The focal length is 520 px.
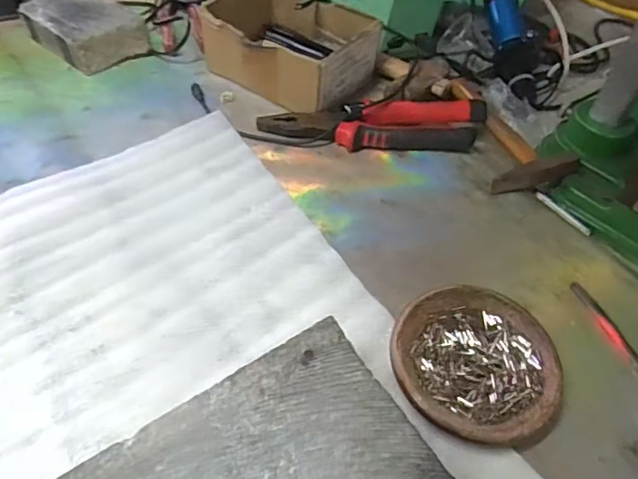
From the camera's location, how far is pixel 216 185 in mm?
462

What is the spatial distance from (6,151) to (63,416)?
282 mm

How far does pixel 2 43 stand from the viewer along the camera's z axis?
1.968ft

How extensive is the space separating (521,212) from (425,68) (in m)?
0.203

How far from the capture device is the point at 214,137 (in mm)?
506

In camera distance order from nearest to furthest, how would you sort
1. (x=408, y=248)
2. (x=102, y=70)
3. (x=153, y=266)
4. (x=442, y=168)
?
(x=153, y=266) < (x=408, y=248) < (x=442, y=168) < (x=102, y=70)

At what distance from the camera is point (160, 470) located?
0.816 ft

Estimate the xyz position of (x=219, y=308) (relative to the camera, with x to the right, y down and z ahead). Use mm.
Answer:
(-71, 49, 375)

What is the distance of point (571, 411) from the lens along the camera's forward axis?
1.132 feet

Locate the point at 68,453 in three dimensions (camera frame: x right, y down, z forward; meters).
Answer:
(-0.145, 0.123, 0.304)

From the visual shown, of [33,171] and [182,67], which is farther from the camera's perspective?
[182,67]

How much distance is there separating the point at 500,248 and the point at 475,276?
0.040m

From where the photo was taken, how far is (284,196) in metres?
0.462

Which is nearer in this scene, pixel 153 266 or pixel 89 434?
pixel 89 434

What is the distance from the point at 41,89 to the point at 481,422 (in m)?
0.527

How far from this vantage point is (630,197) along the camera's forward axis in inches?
17.77

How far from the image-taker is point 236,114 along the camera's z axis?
53.5 cm

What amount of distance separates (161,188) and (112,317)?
0.129m

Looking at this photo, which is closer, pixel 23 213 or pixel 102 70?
pixel 23 213

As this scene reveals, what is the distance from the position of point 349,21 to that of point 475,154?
20.5 centimetres

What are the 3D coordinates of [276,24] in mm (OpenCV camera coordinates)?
(-52, -263, 641)

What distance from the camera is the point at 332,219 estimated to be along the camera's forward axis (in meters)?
0.448

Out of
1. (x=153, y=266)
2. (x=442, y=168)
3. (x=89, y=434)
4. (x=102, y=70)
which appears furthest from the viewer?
(x=102, y=70)
